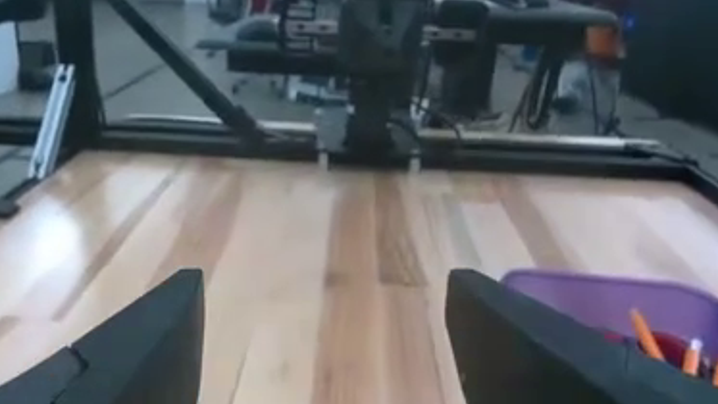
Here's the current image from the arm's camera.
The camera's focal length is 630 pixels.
The lateral and vertical move bringing the gripper in line with the thin orange pencil near (695, 345) is 246 mm to the right and 167 mm down.
